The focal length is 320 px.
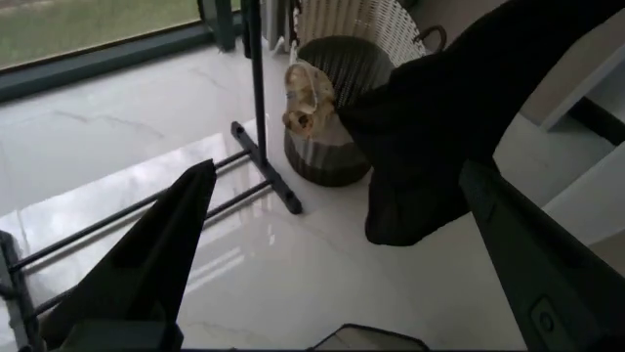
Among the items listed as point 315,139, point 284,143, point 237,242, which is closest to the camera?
point 315,139

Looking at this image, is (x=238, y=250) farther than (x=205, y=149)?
No

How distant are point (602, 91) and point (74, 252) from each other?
1.943m

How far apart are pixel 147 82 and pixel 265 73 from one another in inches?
17.40

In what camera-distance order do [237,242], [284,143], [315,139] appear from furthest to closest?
[284,143] → [237,242] → [315,139]

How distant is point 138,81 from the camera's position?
3.887ft

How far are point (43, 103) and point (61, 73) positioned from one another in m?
0.117

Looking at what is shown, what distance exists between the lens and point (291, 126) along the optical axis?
680 mm

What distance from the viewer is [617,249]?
3.127 ft

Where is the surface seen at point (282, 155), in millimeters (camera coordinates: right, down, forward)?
(-85, -67, 1087)

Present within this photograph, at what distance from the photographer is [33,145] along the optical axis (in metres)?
0.987

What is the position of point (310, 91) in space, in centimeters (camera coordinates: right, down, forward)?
(0.5, -15.8, 59.8)

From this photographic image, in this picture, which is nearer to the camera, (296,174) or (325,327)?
(325,327)

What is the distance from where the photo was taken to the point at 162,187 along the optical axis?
3.152ft

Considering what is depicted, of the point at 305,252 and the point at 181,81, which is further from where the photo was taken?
the point at 181,81

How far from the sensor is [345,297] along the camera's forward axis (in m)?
0.854

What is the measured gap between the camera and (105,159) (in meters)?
0.990

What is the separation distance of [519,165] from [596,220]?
425 millimetres

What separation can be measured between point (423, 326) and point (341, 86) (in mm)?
790

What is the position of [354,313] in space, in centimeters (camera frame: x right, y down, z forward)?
(12.3, 36.4, 83.4)

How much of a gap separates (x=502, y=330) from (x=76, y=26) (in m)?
1.646

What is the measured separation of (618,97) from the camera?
1.244 metres

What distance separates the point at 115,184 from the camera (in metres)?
0.950
